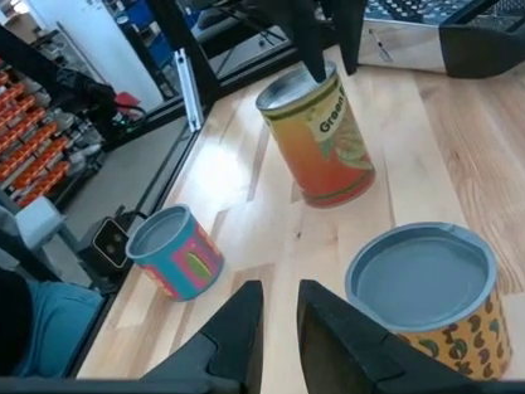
Question: What's the camera's distance to the perforated metal grater?
A. 1213mm
B. 377mm
C. 676mm
Answer: B

Question: Please estimate the real-world length of the can @ [304, 106], taking its longest visible dimension.
A. 63mm
B. 116mm
Answer: B

Question: What's the can @ [304, 106]'s width?
A. 64mm
B. 30mm
Answer: A

Question: What's the 3D distance the perforated metal grater @ [462, 38] to the can @ [304, 106]?
A. 107mm
B. 198mm
C. 57mm
D. 31mm
Answer: B

Question: What depth would a depth sensor at the camera report for the can @ [304, 106]?
A. 187mm
B. 300mm
Answer: B

